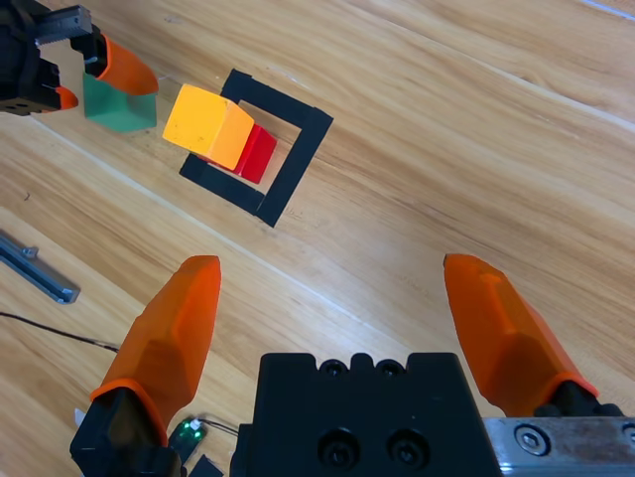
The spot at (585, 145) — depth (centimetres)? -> ~27.6 centimetres
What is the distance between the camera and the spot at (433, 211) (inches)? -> ~11.7 inches
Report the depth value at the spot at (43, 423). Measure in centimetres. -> ~36.9 centimetres
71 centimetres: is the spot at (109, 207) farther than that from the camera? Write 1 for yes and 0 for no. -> 0
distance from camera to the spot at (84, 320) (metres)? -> ~0.362 metres
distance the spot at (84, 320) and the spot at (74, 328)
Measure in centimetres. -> ~1.4 centimetres
